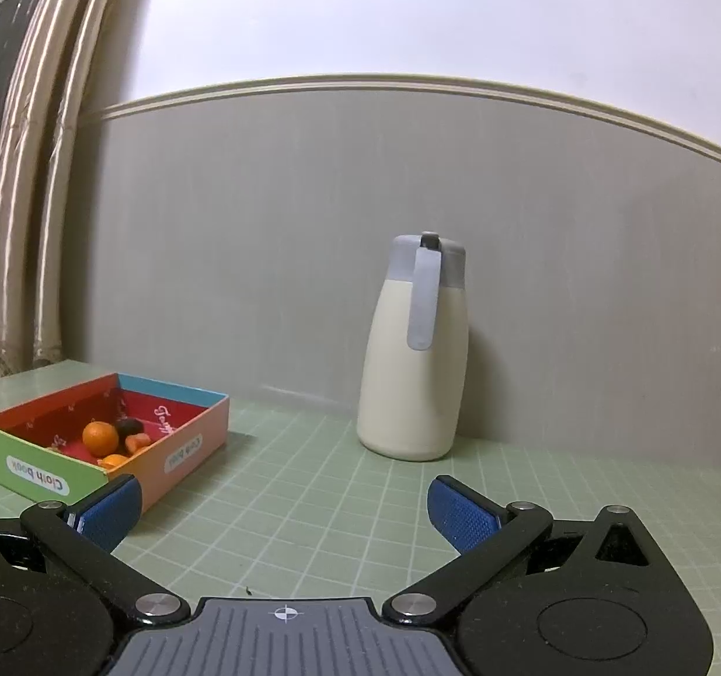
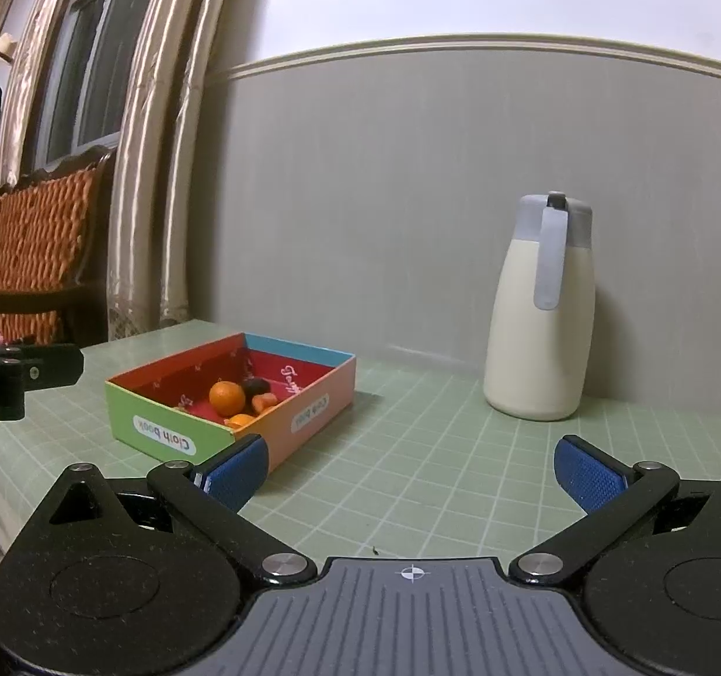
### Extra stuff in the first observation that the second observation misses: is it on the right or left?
Right

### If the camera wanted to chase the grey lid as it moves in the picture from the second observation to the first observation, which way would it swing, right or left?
Left

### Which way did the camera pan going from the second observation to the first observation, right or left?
Right

